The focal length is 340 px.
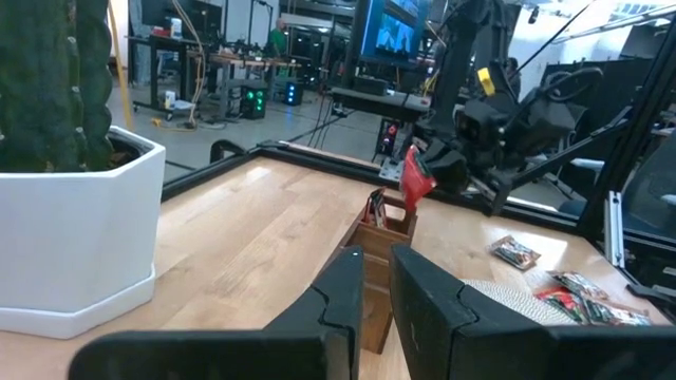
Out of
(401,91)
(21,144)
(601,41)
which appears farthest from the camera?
(601,41)

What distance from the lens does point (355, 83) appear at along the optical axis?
124.1cm

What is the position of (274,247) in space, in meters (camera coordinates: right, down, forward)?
(-0.087, 0.071, 0.447)

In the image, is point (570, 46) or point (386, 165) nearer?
point (386, 165)

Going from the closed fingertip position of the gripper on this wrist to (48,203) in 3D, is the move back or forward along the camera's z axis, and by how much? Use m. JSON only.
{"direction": "forward", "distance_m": 0.125}

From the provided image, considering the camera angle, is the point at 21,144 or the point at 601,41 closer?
the point at 21,144

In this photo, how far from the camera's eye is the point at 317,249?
46.1cm

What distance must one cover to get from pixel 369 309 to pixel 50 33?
311 mm

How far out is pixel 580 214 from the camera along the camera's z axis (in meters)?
0.76

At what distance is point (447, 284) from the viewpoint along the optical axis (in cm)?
7.5

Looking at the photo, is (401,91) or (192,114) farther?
(192,114)

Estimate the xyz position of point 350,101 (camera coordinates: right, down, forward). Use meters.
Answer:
(0.034, -0.336, 1.254)

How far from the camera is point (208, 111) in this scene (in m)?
4.15

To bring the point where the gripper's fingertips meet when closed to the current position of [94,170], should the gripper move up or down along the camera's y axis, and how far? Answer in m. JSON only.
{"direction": "up", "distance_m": 0.038}

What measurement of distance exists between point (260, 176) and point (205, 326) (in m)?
0.40

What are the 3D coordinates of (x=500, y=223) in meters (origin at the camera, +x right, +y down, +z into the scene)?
(0.316, 0.059, 0.677)

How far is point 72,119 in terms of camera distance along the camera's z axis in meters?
0.24

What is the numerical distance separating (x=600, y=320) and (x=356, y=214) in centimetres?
36.0

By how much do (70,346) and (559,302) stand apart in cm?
52.6

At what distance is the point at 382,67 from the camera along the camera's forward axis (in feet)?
4.33

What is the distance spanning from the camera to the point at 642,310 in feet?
1.52

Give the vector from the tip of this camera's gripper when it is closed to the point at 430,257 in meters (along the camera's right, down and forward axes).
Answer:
(0.121, 0.074, 0.391)

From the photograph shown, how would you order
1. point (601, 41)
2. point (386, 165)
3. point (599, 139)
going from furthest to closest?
point (601, 41), point (386, 165), point (599, 139)

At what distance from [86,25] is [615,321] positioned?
62.0 centimetres

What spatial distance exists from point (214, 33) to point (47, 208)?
406.8cm

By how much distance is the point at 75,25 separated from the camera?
0.24 meters

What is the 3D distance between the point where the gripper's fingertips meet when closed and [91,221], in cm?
23.9
